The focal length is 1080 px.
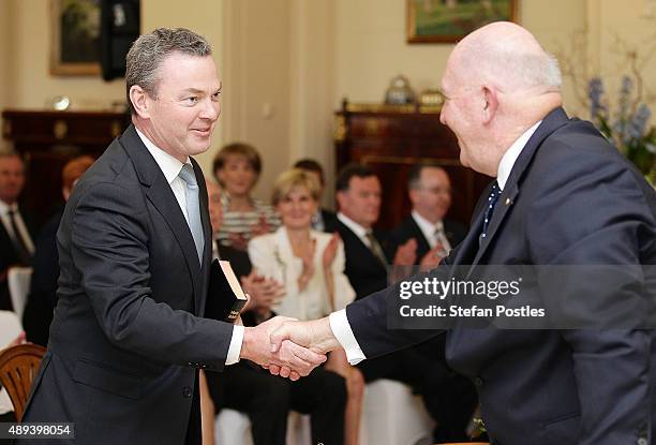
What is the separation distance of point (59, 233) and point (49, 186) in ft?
22.2

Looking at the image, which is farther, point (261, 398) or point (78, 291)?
point (261, 398)

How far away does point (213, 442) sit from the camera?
427 centimetres

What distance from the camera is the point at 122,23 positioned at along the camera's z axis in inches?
327

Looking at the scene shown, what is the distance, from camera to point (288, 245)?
16.7 feet

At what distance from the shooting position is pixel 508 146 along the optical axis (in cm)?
223

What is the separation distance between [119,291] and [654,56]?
19.2ft

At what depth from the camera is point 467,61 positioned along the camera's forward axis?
2219mm

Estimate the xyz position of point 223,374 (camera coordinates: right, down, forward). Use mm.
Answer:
(-420, 611, 4355)

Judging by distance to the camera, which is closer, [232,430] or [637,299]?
[637,299]

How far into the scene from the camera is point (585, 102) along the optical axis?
7734 mm

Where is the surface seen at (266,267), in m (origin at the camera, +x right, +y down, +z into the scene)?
(-0.28, 0.20, 4.91)

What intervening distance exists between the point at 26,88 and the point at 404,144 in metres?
3.74

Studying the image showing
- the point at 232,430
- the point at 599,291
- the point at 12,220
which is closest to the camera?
the point at 599,291

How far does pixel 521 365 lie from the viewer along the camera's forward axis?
2115 millimetres

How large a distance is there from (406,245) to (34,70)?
5.15 meters

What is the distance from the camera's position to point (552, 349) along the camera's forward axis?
2.07 metres

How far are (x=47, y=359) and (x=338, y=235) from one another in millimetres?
2991

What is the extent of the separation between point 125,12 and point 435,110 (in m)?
2.48

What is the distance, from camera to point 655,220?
6.75ft

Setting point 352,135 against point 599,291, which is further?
point 352,135

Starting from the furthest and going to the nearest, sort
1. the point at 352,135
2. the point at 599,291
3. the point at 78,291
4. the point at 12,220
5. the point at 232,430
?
the point at 352,135 → the point at 12,220 → the point at 232,430 → the point at 78,291 → the point at 599,291

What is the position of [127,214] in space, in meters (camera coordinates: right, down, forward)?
(-0.45, -0.02, 2.43)
